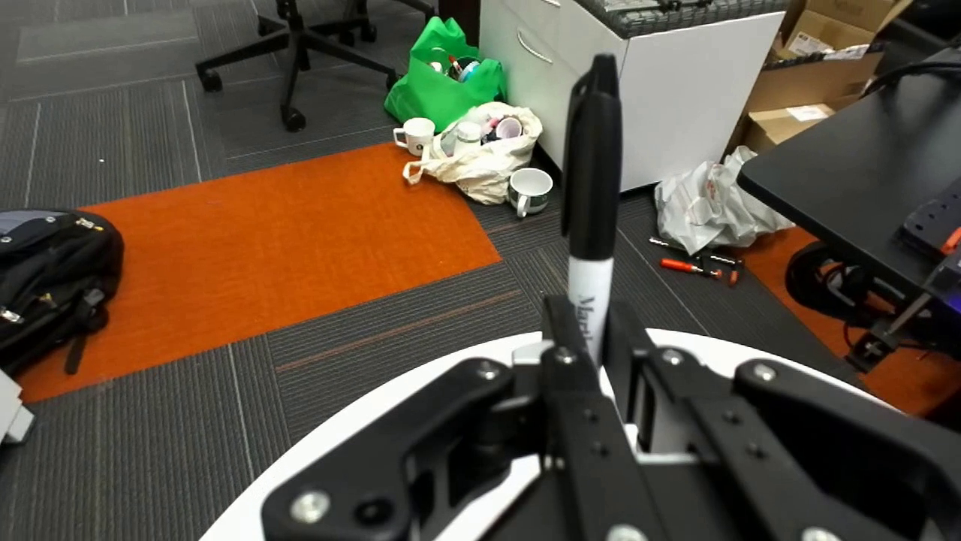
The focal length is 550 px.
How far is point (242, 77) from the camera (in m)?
1.855
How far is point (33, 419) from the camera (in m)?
1.058
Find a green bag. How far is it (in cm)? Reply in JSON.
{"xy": [450, 86], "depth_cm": 159.5}
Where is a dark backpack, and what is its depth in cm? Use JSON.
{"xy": [61, 279], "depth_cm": 114.5}
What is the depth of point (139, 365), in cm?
114.9
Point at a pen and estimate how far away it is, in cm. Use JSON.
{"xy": [593, 180], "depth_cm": 15.8}
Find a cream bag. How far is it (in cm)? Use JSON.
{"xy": [480, 173], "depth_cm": 148.3}
